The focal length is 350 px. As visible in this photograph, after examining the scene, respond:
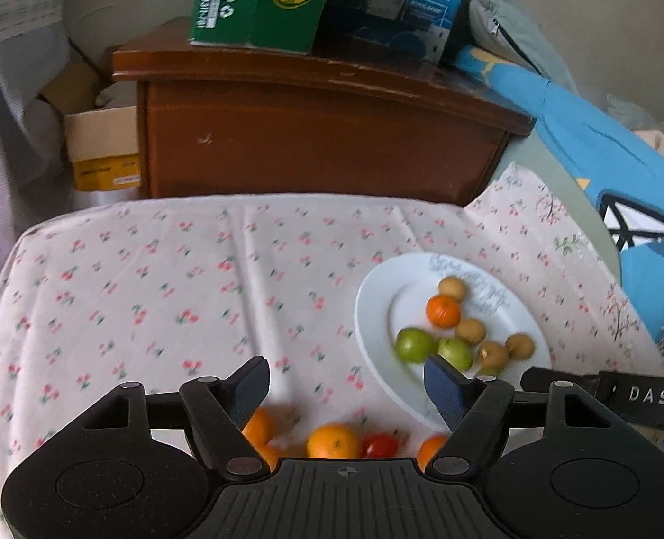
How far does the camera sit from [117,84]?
48.0cm

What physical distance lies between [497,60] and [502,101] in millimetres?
126

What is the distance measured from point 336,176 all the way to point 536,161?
26.0cm

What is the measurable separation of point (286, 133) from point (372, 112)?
0.306 feet

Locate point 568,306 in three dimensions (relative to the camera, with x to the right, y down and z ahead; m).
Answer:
(0.272, 0.041, 0.340)

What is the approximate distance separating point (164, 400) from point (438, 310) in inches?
9.82

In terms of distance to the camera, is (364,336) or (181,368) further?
(364,336)

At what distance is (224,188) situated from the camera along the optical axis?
370mm

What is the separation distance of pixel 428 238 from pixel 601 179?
0.222m

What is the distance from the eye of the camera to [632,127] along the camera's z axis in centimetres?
68.0

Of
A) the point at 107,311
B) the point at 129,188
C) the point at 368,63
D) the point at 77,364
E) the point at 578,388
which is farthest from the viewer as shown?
the point at 129,188

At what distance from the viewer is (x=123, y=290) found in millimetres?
261

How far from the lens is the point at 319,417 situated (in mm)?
227

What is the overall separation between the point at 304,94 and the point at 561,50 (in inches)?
33.03

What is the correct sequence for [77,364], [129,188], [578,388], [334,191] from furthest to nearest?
1. [129,188]
2. [334,191]
3. [77,364]
4. [578,388]

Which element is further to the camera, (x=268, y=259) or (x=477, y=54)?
(x=477, y=54)

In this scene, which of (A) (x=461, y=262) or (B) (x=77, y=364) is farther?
(A) (x=461, y=262)

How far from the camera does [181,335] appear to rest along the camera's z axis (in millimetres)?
248

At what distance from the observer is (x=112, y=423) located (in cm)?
7.4

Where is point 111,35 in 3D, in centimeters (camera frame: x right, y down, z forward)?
(-43.9, -46.0, 47.8)

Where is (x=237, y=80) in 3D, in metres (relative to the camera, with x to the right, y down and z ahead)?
(-0.089, -0.174, 0.285)

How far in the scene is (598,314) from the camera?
0.304 meters

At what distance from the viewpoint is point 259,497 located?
0.051m
